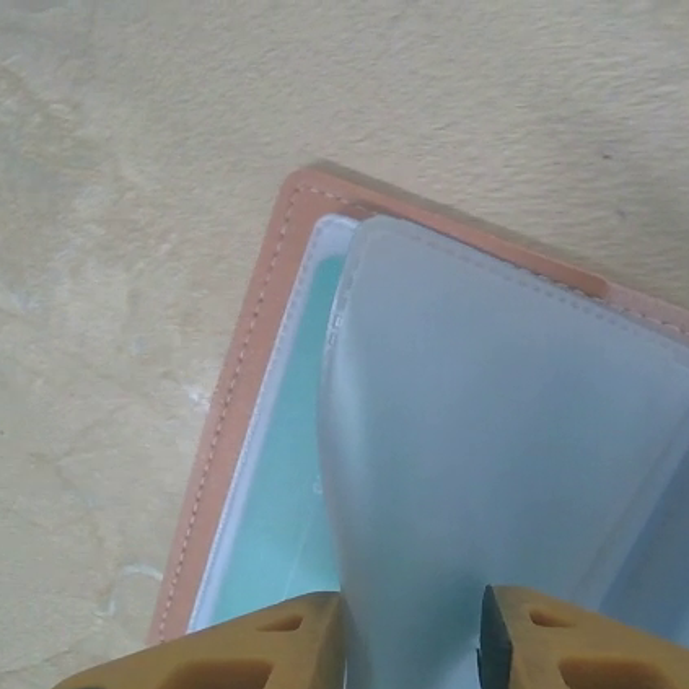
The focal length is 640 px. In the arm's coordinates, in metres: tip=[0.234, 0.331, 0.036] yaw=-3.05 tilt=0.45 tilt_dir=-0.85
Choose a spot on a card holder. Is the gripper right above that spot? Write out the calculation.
Card holder: at (548, 489)
Going straight down, the gripper lands at: (437, 586)
Offset right in the picture ≈ 0.016 m
Offset up in the picture ≈ 0.016 m
Picture right, in the arm's axes = (cos(yaw), sin(yaw)) = (cos(-3.05), sin(-3.05)) = (-0.996, -0.091)
Picture up, in the arm's axes = (-sin(yaw), cos(yaw)) = (0.091, -0.996)
Move = offset right * picture right + offset up * picture up = 0.016 * (-0.996, -0.091) + 0.016 * (0.091, -0.996) = (-0.014, -0.017) m
Target = tip + move = (0.234, 0.331) + (-0.014, -0.017) = (0.220, 0.314) m
Distance to move = sqrt((-0.014)^2 + (-0.017)^2) = 0.022 m
Lined up (within 0.02 m)? 0.022 >= 0.02, so no
